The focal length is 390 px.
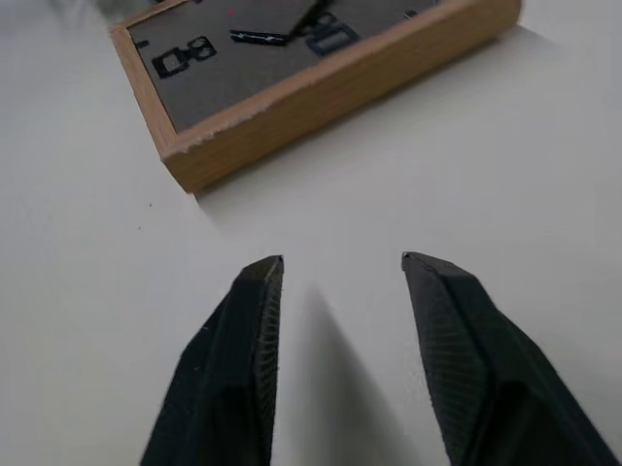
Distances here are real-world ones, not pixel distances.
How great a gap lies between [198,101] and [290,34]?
1.97 inches

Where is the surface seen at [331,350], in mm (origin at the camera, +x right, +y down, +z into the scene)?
(8, 35, 112)

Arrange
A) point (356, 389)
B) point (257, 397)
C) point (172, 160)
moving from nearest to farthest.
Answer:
point (257, 397)
point (356, 389)
point (172, 160)

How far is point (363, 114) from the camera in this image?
0.541 ft

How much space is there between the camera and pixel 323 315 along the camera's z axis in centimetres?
11.8

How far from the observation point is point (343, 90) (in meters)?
0.16

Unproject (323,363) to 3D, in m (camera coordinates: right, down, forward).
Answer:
(0.005, 0.038, 0.110)

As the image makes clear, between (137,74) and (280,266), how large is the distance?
0.438ft

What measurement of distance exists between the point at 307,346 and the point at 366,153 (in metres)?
0.08

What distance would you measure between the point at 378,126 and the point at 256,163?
53 mm

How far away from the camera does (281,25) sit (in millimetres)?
170

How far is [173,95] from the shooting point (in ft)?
0.53

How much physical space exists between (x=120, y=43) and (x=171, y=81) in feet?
0.18

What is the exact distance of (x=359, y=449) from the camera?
0.10 metres

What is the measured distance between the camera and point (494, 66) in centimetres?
16.5

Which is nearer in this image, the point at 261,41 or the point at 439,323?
the point at 439,323

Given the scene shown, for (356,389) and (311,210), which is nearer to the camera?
(356,389)

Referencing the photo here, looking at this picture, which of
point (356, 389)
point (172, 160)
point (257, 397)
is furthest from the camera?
point (172, 160)

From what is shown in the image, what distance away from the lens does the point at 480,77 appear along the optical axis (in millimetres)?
163

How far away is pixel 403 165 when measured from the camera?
14.6 centimetres

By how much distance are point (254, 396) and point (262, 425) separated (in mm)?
10

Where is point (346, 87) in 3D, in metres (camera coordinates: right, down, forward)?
(0.016, -0.059, 0.155)

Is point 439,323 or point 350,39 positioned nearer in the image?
point 439,323
